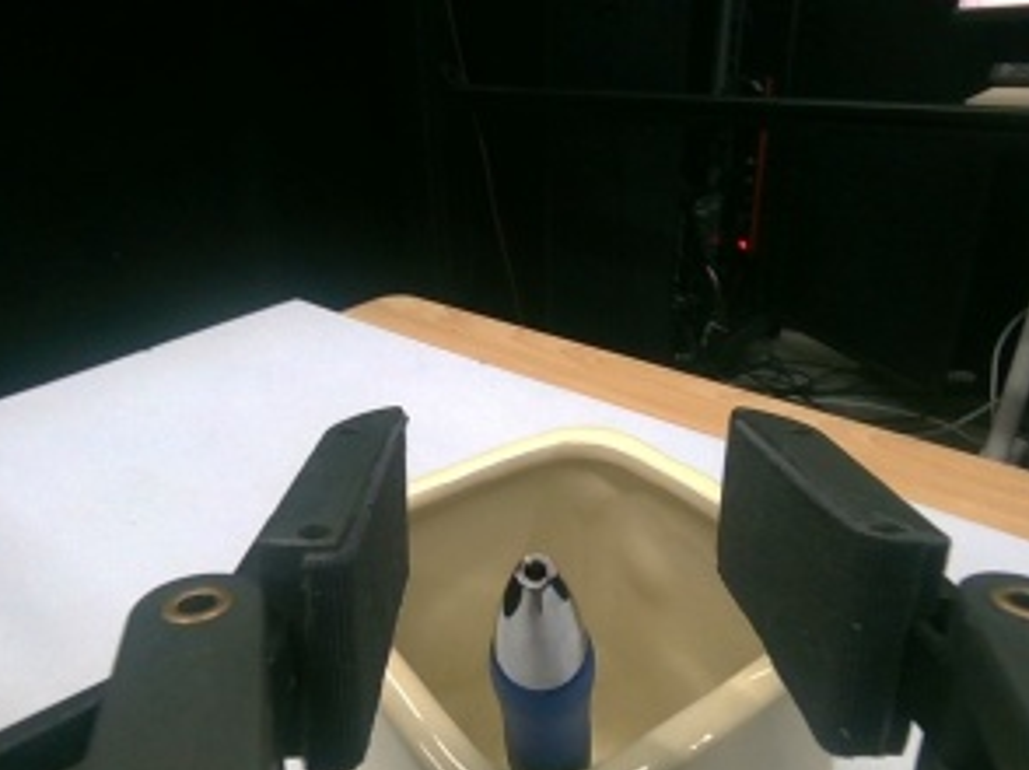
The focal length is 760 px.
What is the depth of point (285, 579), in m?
0.07
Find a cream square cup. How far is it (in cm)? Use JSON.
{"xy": [712, 768], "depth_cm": 10.5}
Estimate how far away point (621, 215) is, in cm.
145.3
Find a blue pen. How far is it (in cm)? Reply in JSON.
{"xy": [540, 642], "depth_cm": 8.9}
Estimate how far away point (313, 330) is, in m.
0.54
